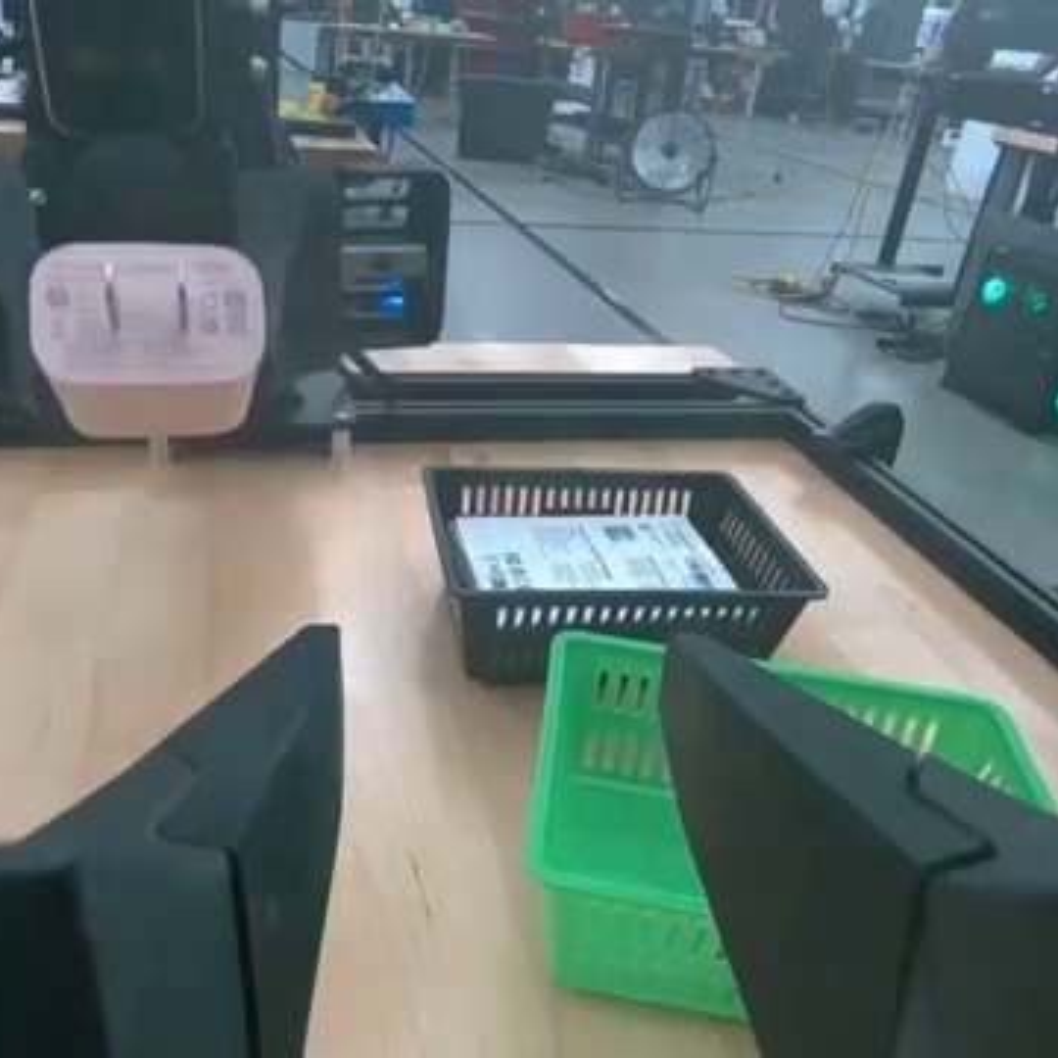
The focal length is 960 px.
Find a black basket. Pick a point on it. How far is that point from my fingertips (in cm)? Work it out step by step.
Where the fingertips would meet: pixel (539, 688), depth ≈ 10.9 cm
Black basket: pixel (512, 621), depth ≈ 37.4 cm
Forward = object depth - fingertip depth = 37.4 - 10.9 = 26.5 cm
Right of the fingertips ≈ 1.5 cm
Down from the fingertips ≈ 1.9 cm
Distance = √(forward² + right² + down²) = √(26.5² + 1.5² + 1.9²) = 26.6 cm
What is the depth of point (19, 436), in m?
0.56
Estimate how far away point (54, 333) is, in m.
0.19
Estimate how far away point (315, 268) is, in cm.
26.1
